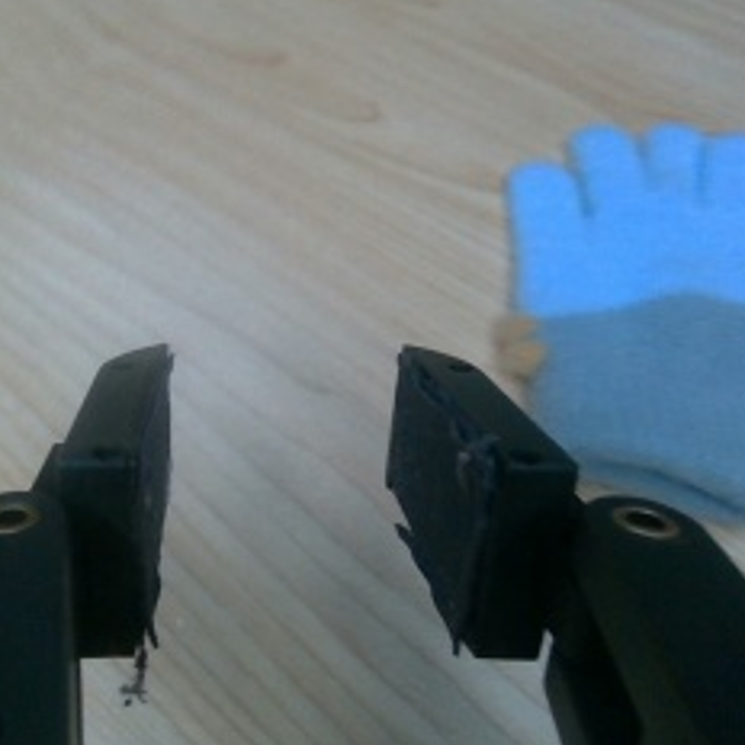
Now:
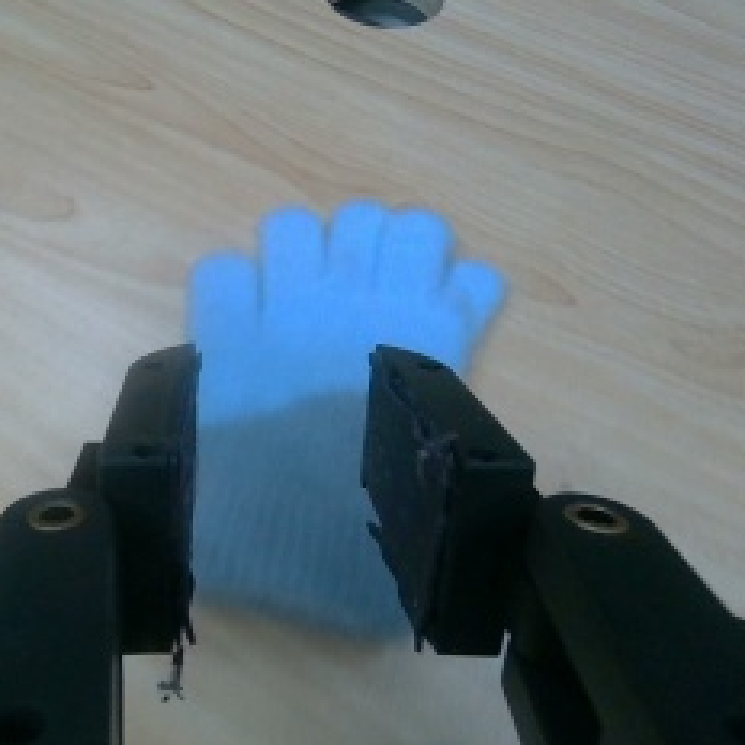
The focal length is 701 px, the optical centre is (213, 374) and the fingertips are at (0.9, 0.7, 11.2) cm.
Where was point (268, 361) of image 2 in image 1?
[608, 265]
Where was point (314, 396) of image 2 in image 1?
[665, 300]
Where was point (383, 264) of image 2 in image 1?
[711, 185]
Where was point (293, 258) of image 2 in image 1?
[614, 175]
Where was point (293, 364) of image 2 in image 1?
[636, 271]
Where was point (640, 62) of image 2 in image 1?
out of view
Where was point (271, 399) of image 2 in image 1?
[619, 300]
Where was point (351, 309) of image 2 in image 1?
[686, 224]
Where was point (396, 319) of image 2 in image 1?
[735, 236]
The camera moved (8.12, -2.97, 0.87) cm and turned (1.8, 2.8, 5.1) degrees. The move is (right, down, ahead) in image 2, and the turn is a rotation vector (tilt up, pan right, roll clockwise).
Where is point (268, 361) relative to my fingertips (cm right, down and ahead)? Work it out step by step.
Match in image 1: (608, 265)
Lens distortion: small
With the camera's turn undone = (608, 265) rotated by (-1.8, -2.8, -5.1) degrees = (552, 258)
Parallax in x = 552 − 268 = 284 px
Pixels from centre = 552 − 213 = 339 px
Depth = (focal length × move right − pixels from centre × move ahead) / parallax = (701 × 8.12 − 339 × 0.87) / 284 = (5692.12 − 294.93) / 284 = 5397.19 / 284 = 19.0 cm
Right of the camera = (x − centre x) × depth / focal length = (268 − 213) × 19.0 / 701 = 1.5 cm
Down from the camera = (y − centre y) × depth / focal length = (361 − 374) × 19.0 / 701 = -0.4 cm
From the fingertips = (right, down, depth) − fingertips = (1.5, -0.4, 19.0) − (0.9, 0.7, 11.2) = (0.6, -1.1, 7.8) cm
Between the fingers? no
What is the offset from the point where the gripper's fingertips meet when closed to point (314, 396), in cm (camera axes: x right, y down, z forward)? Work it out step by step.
Match in image 1: (665, 300)
Lens distortion: small
With the camera's turn undone = (665, 300) rotated by (-1.8, -2.8, -5.1) degrees = (609, 287)
Parallax in x = 609 − 314 = 295 px
Pixels from centre = 609 − 213 = 396 px
Depth = (focal length × move right − pixels from centre × move ahead) / parallax = (701 × 8.12 − 396 × 0.87) / 295 = (5692.12 − 344.52) / 295 = 5347.6 / 295 = 18.1 cm
Right of the camera = (x − centre x) × depth / focal length = (314 − 213) × 18.1 / 701 = 2.6 cm
Down from the camera = (y − centre y) × depth / focal length = (396 − 374) × 18.1 / 701 = 0.6 cm
From the fingertips = (right, down, depth) − fingertips = (2.6, 0.6, 18.1) − (0.9, 0.7, 11.2) = (1.7, -0.1, 6.9) cm
Between the fingers? no
